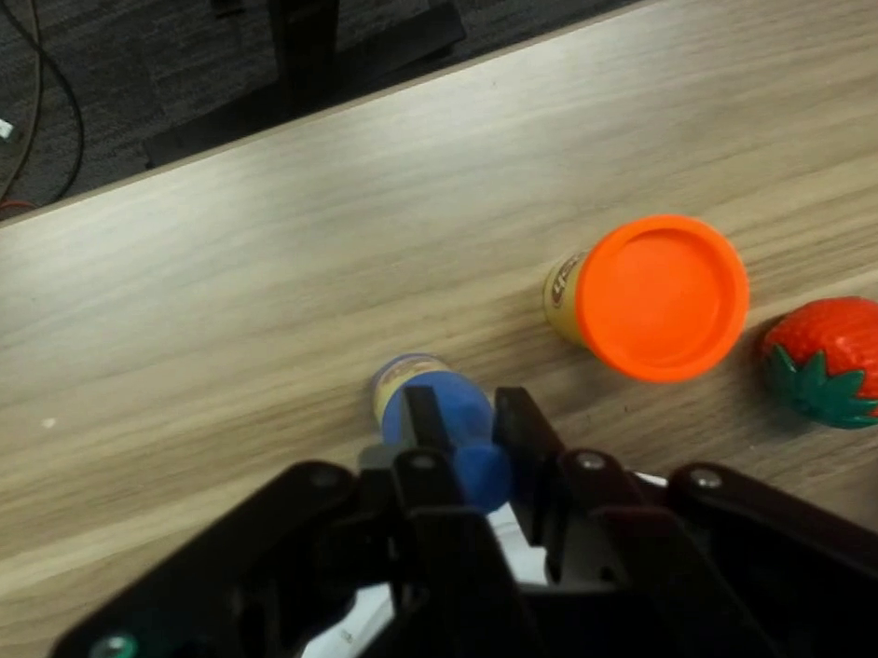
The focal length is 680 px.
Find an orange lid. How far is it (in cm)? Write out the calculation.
Position in the image: (663, 297)
Endpoints: (575, 298), (747, 298)
Size in pixels = 747 − 575 = 172 px
Real size ≈ 5.2 cm
Depth = focal length × real size ÷ size in pixels = 680 × 5.2 ÷ 172 = 20.6 cm
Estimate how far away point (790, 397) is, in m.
0.242
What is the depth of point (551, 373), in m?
0.262
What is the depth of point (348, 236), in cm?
25.5
